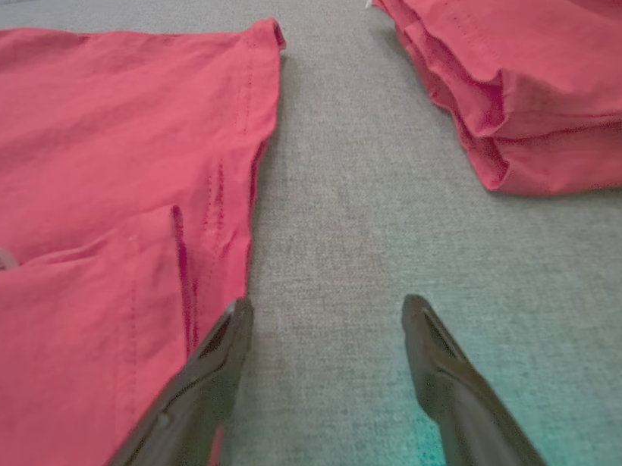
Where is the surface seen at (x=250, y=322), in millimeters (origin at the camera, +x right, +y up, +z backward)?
(-16, -24, -100)

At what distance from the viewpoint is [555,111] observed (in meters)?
0.128

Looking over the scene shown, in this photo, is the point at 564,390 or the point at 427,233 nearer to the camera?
the point at 564,390

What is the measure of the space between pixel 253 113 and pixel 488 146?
0.092 meters

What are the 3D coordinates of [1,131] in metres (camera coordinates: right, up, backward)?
(-0.125, 0.041, -0.157)

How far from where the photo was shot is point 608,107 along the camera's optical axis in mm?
128

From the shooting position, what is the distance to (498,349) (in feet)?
0.334

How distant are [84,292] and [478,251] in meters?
0.120

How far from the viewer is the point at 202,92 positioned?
169 millimetres

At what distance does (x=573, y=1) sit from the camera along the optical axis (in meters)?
0.168

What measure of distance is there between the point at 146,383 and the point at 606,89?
0.173m

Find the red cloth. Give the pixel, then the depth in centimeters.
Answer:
(26, 166), 14.5 centimeters

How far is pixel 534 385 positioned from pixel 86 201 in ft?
0.499

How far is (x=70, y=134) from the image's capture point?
0.509ft

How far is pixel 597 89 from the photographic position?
13.0 cm

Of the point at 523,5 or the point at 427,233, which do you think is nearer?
the point at 427,233

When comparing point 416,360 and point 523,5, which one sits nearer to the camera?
point 416,360

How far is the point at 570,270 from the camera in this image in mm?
118
